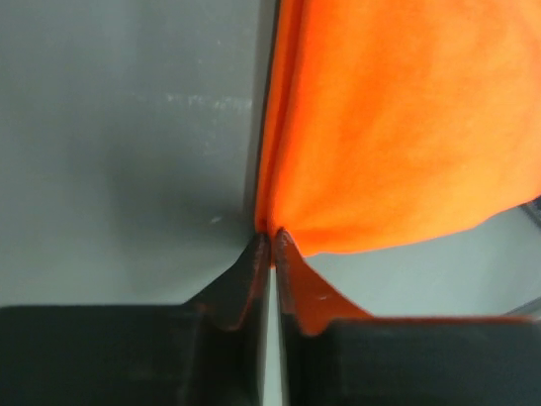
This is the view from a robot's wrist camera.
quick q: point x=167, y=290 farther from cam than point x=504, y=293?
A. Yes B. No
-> B
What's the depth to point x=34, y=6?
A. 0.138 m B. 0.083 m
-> B
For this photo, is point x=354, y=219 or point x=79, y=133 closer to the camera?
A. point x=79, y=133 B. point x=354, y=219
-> A
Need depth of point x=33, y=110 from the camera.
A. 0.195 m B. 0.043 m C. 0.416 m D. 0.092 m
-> D
